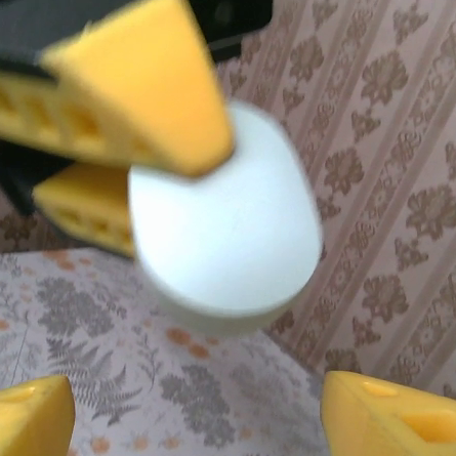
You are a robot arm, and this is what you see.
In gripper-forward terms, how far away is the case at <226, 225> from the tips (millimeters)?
5 millimeters
